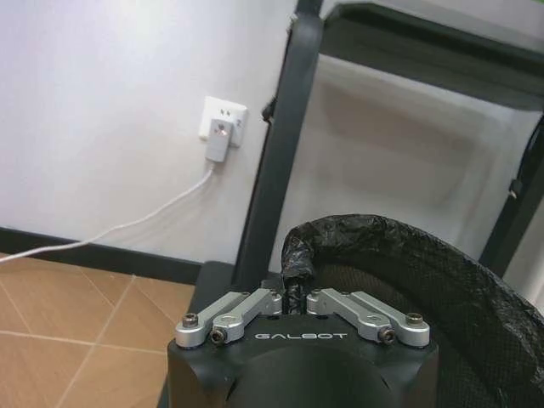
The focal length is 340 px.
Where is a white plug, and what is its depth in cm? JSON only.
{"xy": [219, 135], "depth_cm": 67.1}
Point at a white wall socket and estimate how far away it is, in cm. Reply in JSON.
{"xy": [222, 110], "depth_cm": 68.8}
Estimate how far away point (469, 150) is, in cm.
76.7
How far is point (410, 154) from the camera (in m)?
0.759
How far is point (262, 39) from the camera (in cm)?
65.9
